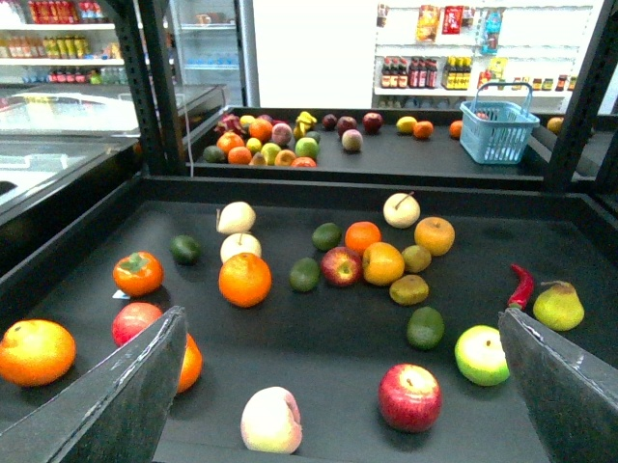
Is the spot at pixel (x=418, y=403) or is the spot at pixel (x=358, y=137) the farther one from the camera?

the spot at pixel (x=358, y=137)

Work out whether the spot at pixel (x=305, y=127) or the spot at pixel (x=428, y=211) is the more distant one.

the spot at pixel (x=305, y=127)

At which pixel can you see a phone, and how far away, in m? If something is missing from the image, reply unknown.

unknown

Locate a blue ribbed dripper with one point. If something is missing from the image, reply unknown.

unknown

